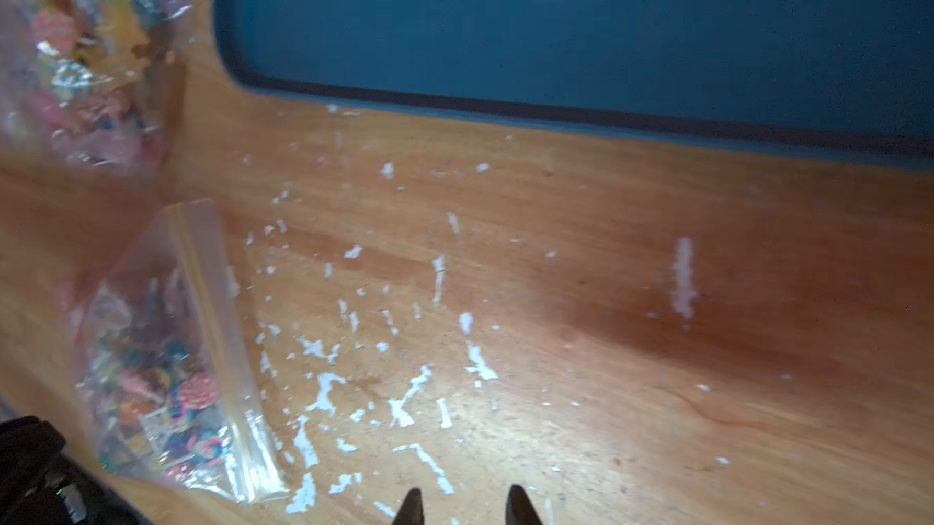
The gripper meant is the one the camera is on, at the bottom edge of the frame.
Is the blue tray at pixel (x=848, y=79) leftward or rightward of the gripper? Right.
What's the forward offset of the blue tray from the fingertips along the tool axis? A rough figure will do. Approx. 64 mm.
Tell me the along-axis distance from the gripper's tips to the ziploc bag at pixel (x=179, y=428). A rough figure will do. Approx. 119 mm.
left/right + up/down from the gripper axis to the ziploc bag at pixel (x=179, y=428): 201 mm to the left; 92 mm down.
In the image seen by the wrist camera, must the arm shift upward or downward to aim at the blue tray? Up.
